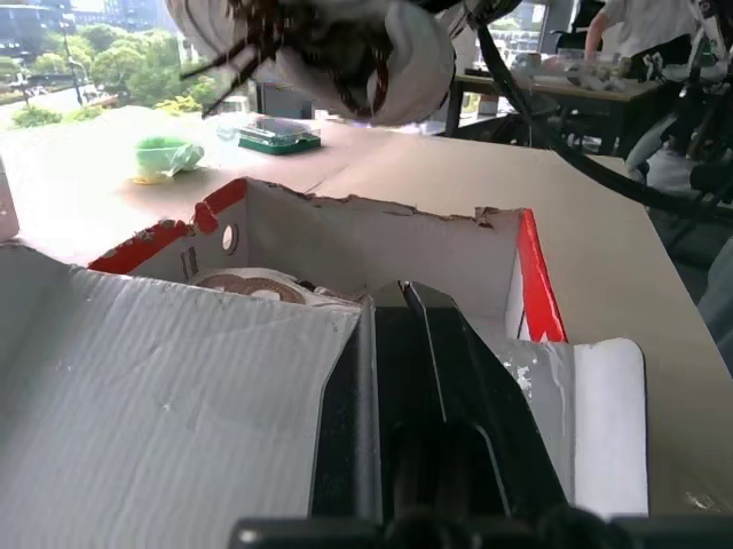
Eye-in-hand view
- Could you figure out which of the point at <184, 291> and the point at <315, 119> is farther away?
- the point at <315, 119>
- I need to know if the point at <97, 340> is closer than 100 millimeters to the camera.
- nope
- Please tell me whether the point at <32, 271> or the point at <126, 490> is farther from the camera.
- the point at <32, 271>
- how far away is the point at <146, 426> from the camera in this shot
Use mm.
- 125 millimeters
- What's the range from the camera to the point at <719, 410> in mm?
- 239 millimeters
